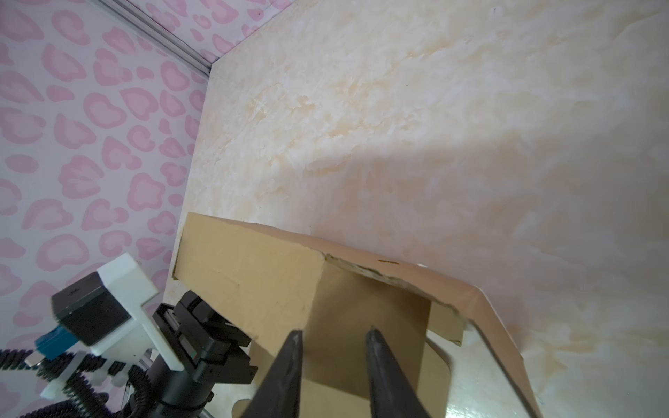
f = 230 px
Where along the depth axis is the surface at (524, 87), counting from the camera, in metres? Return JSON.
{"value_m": 0.212}
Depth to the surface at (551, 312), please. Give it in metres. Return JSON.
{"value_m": 0.173}
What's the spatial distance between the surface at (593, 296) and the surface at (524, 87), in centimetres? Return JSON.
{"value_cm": 16.7}
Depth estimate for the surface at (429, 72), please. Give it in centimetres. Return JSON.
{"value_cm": 26.9}
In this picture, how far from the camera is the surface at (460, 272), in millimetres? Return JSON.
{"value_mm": 212}
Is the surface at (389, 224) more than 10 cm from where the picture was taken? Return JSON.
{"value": true}
